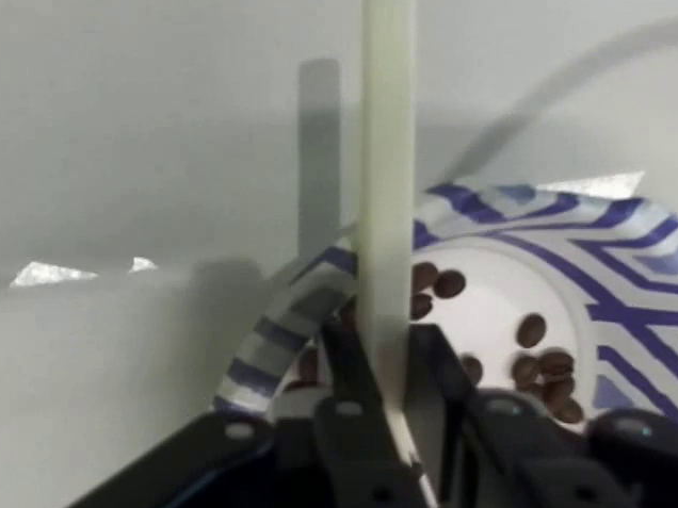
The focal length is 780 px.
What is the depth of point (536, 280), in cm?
21.1
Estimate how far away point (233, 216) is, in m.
0.18
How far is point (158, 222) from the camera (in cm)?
17.8
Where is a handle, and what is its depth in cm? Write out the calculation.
Position in the image: (388, 121)
Edge pixels: (358, 221), (412, 222)
Span in pixels = √((412 − 358)² + (222 − 221)²) = 54 px
Actual span ≈ 1.1 cm
Distance = focal length × actual span ÷ span in pixels = 780 × 1.1 ÷ 54 = 15.9 cm
